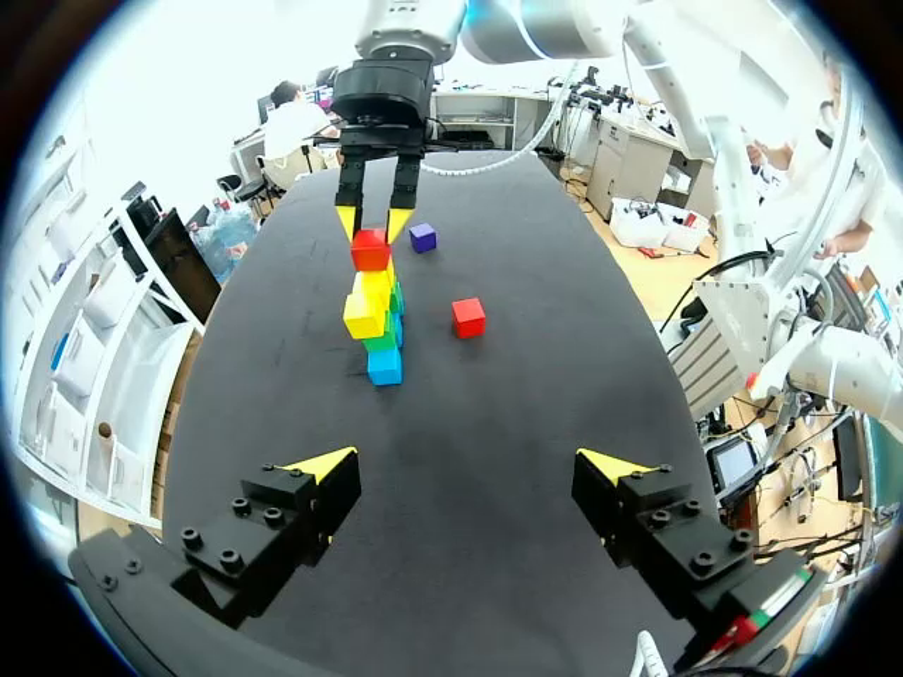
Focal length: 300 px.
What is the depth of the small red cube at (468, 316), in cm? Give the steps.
Physical size ≈ 4.1 cm
Opposite edges: (467, 300), (471, 336)
Size in pixels = √((471 − 467)² + (336 − 300)²) = 36 px
Distance = focal length × physical size ÷ size in pixels = 300 × 4.1 ÷ 36 = 34.2 cm
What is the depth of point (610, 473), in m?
0.082
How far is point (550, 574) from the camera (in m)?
0.199
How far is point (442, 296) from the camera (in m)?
0.380
